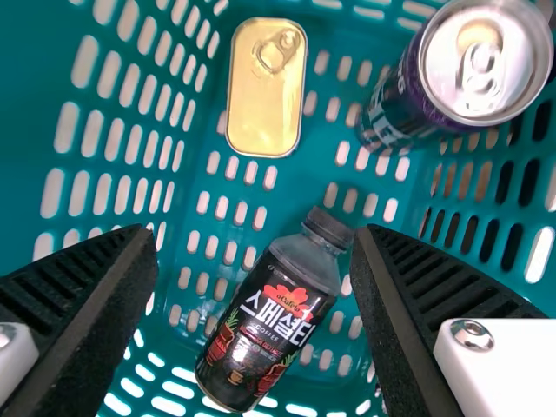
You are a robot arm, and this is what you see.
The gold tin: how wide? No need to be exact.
The gold tin has a width of 2 inches.

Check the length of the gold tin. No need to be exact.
The longest visible dimension of the gold tin is 4 inches.

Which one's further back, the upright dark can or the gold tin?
Of the upright dark can and the gold tin, the one farther from the camera is the gold tin.

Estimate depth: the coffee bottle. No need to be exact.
Looking through the camera, the coffee bottle is about 9 inches away.

